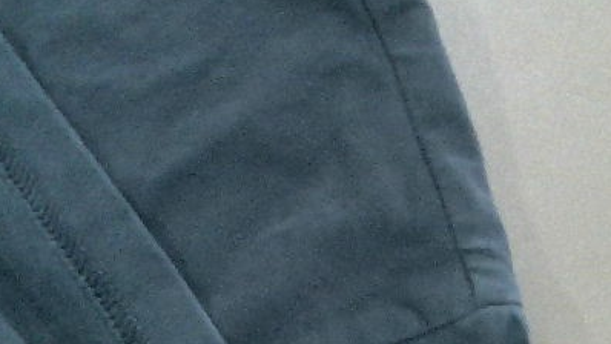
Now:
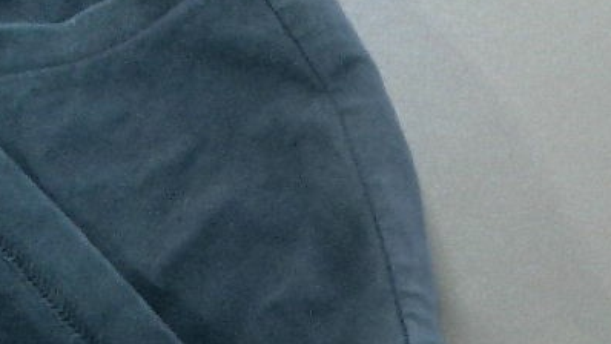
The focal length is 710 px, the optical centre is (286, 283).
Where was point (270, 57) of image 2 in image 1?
out of view
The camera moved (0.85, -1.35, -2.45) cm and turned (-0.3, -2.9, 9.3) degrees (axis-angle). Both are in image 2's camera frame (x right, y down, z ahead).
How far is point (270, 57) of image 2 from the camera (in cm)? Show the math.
Match in image 1: out of view, so can't triangulate
Depth ≈ 20.2 cm
